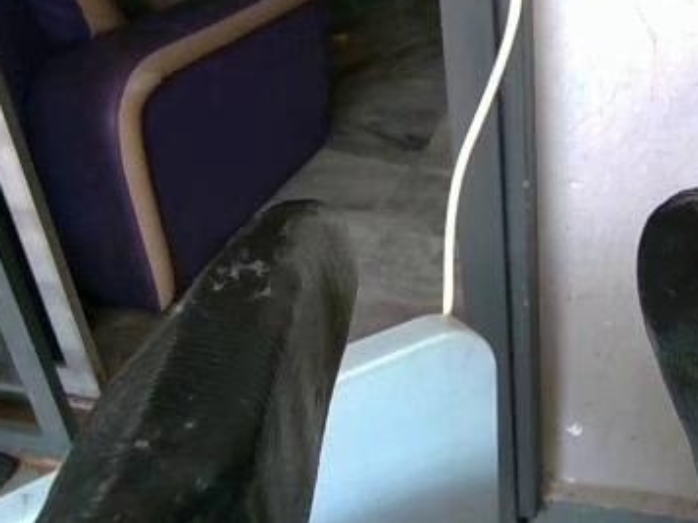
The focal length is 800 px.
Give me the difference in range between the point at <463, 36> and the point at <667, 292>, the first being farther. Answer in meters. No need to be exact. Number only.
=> 0.61
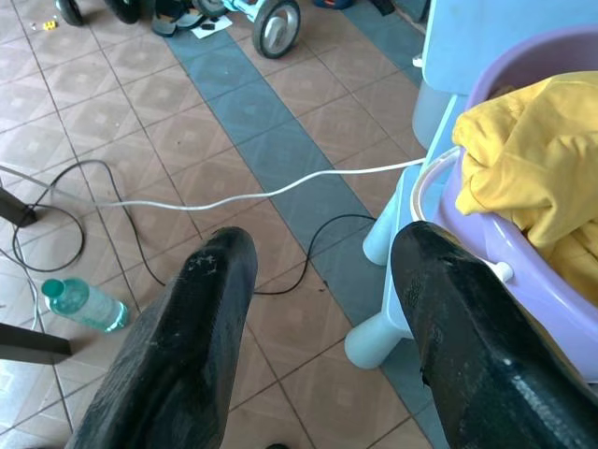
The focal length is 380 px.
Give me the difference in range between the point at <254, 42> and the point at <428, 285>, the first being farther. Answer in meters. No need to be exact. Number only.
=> 1.01
